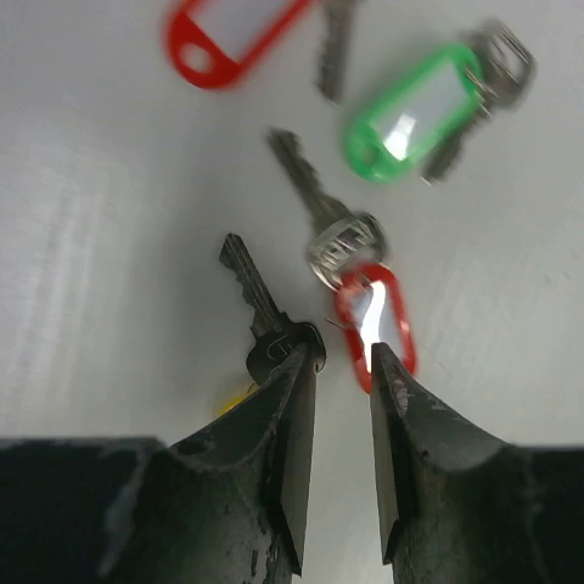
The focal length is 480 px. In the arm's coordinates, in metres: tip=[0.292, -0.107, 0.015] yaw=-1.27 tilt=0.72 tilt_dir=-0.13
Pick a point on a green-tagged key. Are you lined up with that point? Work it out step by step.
Green-tagged key: pixel (436, 97)
Going straight down, the gripper lands at: (336, 348)
Error right in the image ≈ 0.030 m
Error up in the image ≈ 0.077 m
Image right, in the arm's axes = (cos(yaw), sin(yaw)) = (cos(-1.27), sin(-1.27)) = (0.296, -0.955)
Image up, in the arm's axes = (-sin(yaw), cos(yaw)) = (0.955, 0.296)
Move = error right * image right + error up * image up = 0.030 * (0.296, -0.955) + 0.077 * (0.955, 0.296) = (0.082, -0.006) m
Target = tip + move = (0.292, -0.107) + (0.082, -0.006) = (0.374, -0.113) m
Distance to move = sqrt(0.082^2 + (-0.006)^2) = 0.082 m
Lined up (within 0.02 m)? 0.082 >= 0.02, so no
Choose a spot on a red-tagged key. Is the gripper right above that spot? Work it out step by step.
Red-tagged key: pixel (369, 298)
Going straight down, the gripper lands at: (336, 348)
Error right in the image ≈ 0.010 m
Error up in the image ≈ 0.016 m
Image right, in the arm's axes = (cos(yaw), sin(yaw)) = (cos(-1.27), sin(-1.27)) = (0.296, -0.955)
Image up, in the arm's axes = (-sin(yaw), cos(yaw)) = (0.955, 0.296)
Move = error right * image right + error up * image up = 0.010 * (0.296, -0.955) + 0.016 * (0.955, 0.296) = (0.018, -0.005) m
Target = tip + move = (0.292, -0.107) + (0.018, -0.005) = (0.310, -0.112) m
Distance to move = sqrt(0.018^2 + (-0.005)^2) = 0.019 m
Lined up (within 0.02 m)? 0.019 < 0.02, so yes
